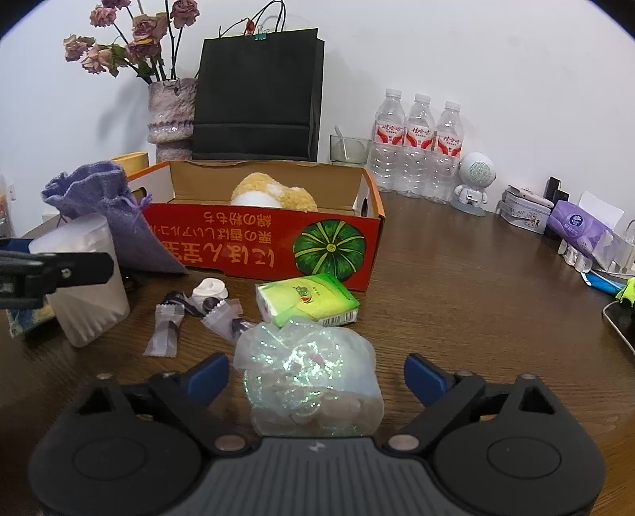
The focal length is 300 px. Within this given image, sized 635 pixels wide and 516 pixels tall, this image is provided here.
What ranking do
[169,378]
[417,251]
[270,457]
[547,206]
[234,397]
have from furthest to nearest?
[547,206]
[417,251]
[234,397]
[169,378]
[270,457]

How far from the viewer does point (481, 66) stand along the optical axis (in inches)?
16.88

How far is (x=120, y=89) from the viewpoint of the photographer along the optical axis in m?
0.566

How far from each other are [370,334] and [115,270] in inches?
7.78

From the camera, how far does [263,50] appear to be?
1.376ft

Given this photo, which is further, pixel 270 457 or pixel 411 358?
pixel 411 358

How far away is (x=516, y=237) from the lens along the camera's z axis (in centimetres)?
46.7

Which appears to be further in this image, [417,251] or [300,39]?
[300,39]

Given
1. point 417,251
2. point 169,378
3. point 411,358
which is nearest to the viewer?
point 169,378

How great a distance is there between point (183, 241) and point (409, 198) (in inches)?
18.80

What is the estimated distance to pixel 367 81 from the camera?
51.0 cm

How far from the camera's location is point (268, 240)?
237 millimetres

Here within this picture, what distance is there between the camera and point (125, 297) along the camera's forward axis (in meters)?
0.198

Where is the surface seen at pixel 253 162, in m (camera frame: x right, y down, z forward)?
(-0.099, -0.187, 0.413)

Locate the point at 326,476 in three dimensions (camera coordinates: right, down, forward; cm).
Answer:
(0.1, 3.5, 4.6)

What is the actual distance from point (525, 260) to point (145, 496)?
1.629 feet

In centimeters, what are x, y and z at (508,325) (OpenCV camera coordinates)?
(18.1, 3.7, 23.7)

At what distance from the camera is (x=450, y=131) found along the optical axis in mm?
490

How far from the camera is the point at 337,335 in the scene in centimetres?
12.5

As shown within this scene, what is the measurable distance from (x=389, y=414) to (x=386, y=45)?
0.661 metres

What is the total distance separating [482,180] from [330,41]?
437 millimetres

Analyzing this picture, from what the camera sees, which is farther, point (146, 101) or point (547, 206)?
point (146, 101)

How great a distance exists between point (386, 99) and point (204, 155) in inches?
15.44
